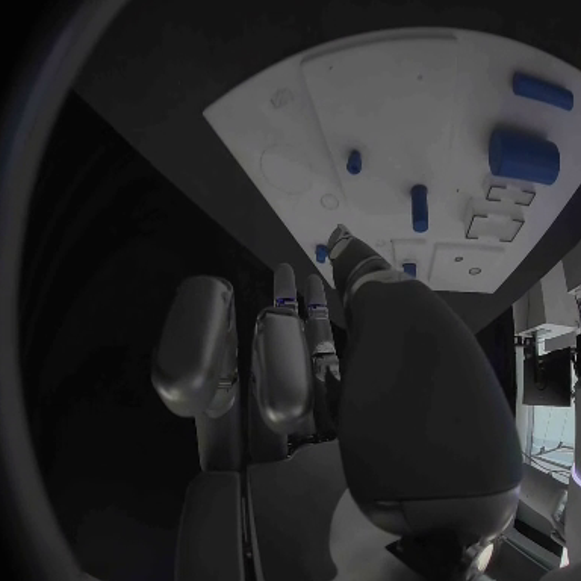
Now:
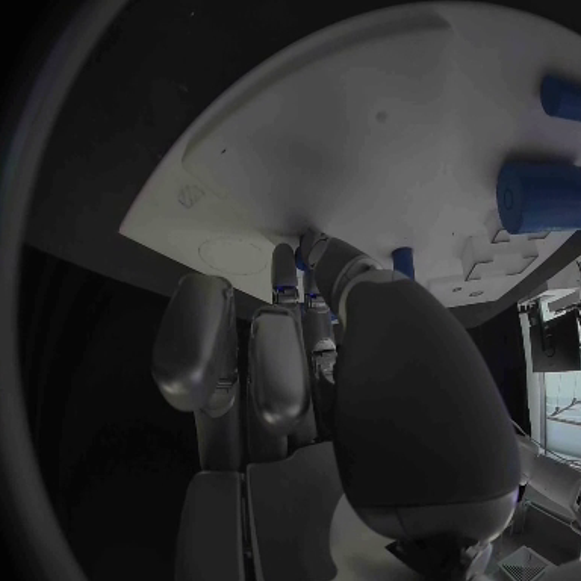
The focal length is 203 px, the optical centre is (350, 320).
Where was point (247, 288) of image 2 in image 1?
[285, 214]
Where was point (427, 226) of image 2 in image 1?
[439, 170]
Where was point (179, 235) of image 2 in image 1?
[253, 132]
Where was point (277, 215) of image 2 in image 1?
[342, 128]
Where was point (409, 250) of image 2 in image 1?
[424, 189]
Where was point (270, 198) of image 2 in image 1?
[343, 113]
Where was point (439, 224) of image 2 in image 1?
[448, 177]
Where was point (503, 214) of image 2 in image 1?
[491, 164]
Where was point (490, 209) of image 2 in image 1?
[485, 172]
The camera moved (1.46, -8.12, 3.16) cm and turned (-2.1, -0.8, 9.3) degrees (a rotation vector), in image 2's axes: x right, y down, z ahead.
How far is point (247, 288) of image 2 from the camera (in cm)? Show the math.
Same point in image 1: (285, 214)
Lens distortion: too large to triangulate
Depth ~ 22.2 cm
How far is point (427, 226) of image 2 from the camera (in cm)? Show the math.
Same point in image 1: (439, 170)
Lens distortion: too large to triangulate
Depth ~ 12.5 cm
